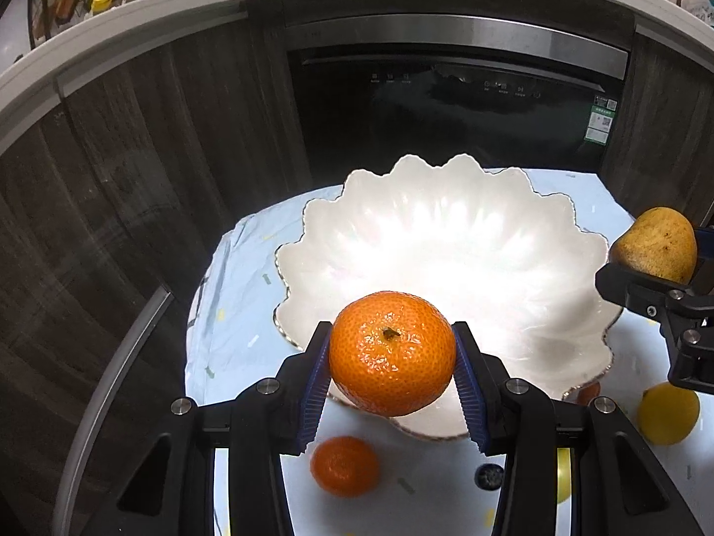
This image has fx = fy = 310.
Operator: Work out how far the white scalloped bowl is from the camera's viewpoint.
Robot: 12.0 in
Operator: need width of the mandarin near (391, 344)
Robot: 1.6 in
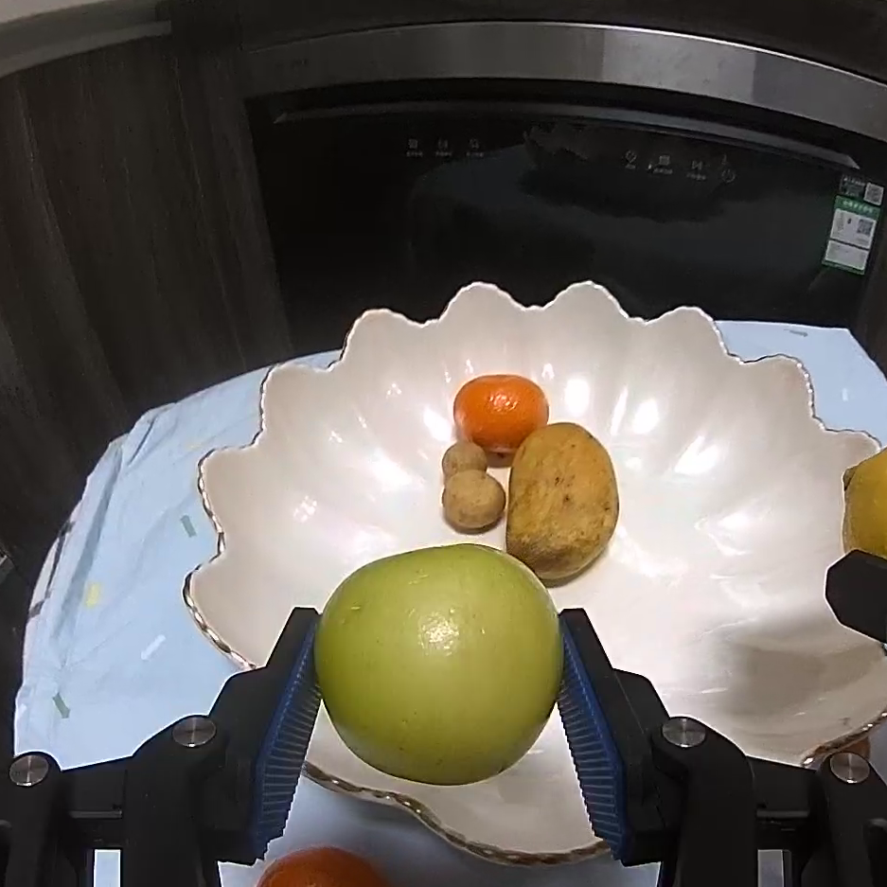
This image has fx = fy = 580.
Operator: Work out how far the white scalloped bowl is from the camera's viewpoint.
Robot: 9.2 in
Operator: need width of the green apple
Robot: 1.7 in
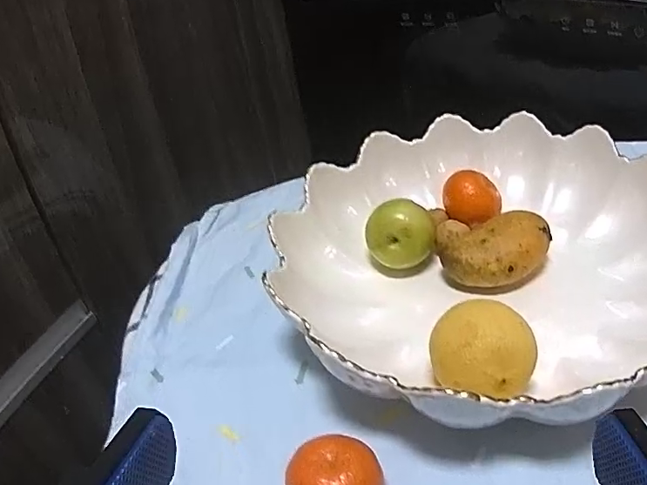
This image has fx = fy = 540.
Operator: Work out how far the green apple is from the camera's viewpoint.
Robot: 13.9 in
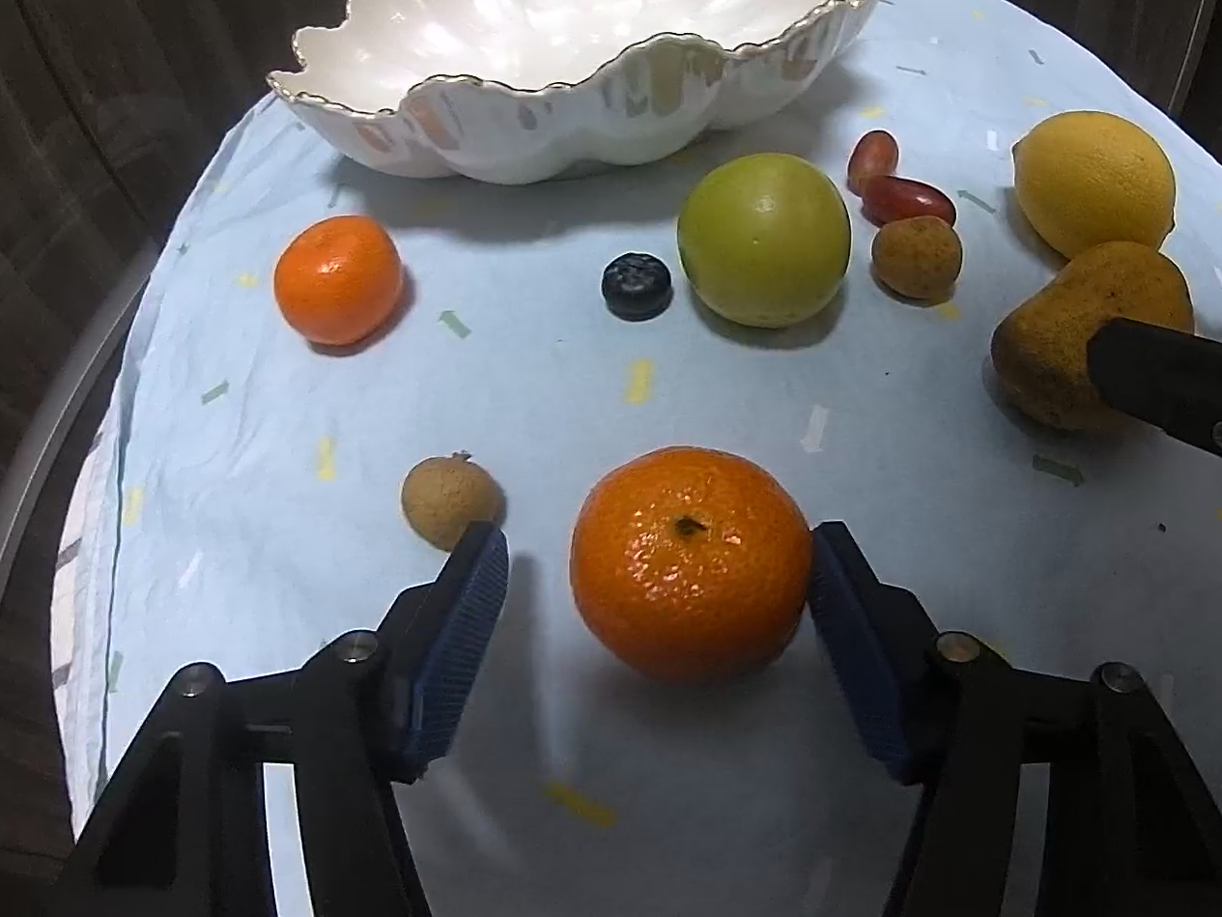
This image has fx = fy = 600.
Operator: Work out how far the mandarin near (690, 553) is from the camera's viewpoint.
Robot: 3.8 in
